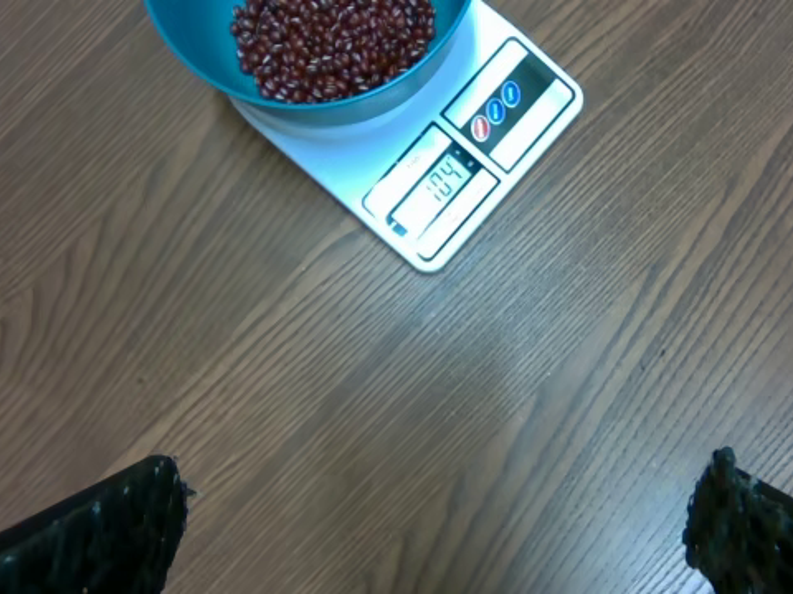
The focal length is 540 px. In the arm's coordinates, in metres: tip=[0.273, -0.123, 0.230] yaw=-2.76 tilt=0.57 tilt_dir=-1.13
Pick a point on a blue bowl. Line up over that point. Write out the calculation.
Blue bowl: pixel (192, 35)
Spot straight below the gripper: (460, 398)
Error right in the picture ≈ -0.137 m
Error up in the picture ≈ 0.185 m
Picture right, in the arm's axes = (cos(yaw), sin(yaw)) = (cos(-2.76), sin(-2.76)) = (-0.928, -0.372)
Picture up, in the arm's axes = (-sin(yaw), cos(yaw)) = (0.372, -0.928)
Move = error right · picture right + error up · picture up = -0.137 · (-0.928, -0.372) + 0.185 · (0.372, -0.928) = (0.196, -0.121) m
New position = tip + move = (0.273, -0.123) + (0.196, -0.121) = (0.469, -0.244) m
Length of the move = √(0.196² + (-0.121)²) = 0.230 m
Lined up before the move (within 0.02 m)? 0.230 ≥ 0.02, so no
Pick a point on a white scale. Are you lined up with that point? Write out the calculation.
White scale: pixel (420, 167)
Spot straight below the gripper: (460, 398)
Error right in the picture ≈ -0.024 m
Error up in the picture ≈ 0.138 m
Picture right, in the arm's axes = (cos(yaw), sin(yaw)) = (cos(-2.76), sin(-2.76)) = (-0.928, -0.372)
Picture up, in the arm's axes = (-sin(yaw), cos(yaw)) = (0.372, -0.928)
Move = error right · picture right + error up · picture up = -0.024 · (-0.928, -0.372) + 0.138 · (0.372, -0.928) = (0.074, -0.119) m
New position = tip + move = (0.273, -0.123) + (0.074, -0.119) = (0.347, -0.242) m
Length of the move = √(0.074² + (-0.119)²) = 0.140 m
Lined up (within 0.02 m)? 0.140 ≥ 0.02, so no
